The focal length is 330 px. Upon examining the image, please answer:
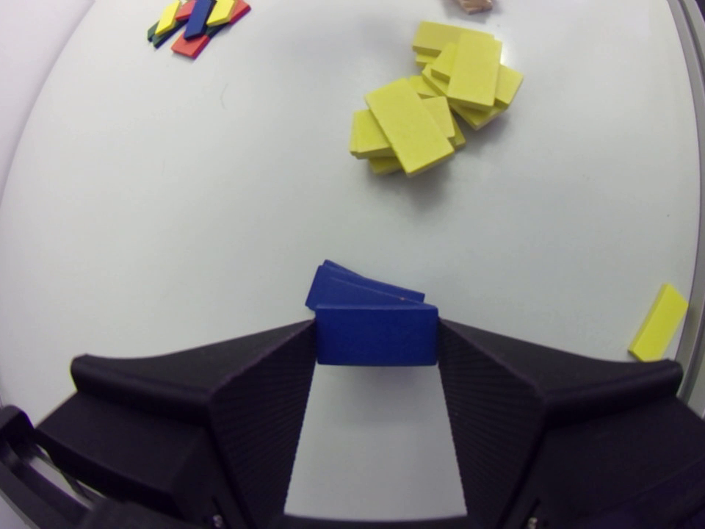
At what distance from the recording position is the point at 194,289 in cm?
18.5

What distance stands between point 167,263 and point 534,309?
0.697ft

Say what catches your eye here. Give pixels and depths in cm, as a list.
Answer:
- blue brick (371,342): 14.0 cm

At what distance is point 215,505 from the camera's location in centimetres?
5.2

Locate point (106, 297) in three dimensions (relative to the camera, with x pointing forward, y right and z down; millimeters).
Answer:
(209, -193, 29)

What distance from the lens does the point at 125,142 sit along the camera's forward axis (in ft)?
0.725

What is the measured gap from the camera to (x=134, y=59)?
0.240m

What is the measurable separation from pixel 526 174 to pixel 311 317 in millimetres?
128

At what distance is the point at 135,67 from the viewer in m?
0.236

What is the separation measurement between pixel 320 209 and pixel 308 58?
103 mm

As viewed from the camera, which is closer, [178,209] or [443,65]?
[443,65]

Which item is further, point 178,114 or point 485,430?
point 178,114

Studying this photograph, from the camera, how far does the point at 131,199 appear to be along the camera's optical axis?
21.0 centimetres

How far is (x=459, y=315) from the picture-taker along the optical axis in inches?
5.78

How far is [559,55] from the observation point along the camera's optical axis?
140 millimetres

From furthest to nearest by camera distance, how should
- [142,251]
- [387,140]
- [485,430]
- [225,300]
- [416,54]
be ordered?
1. [142,251]
2. [225,300]
3. [416,54]
4. [387,140]
5. [485,430]

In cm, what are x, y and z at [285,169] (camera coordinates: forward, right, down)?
(17.6, -3.7, -5.2)
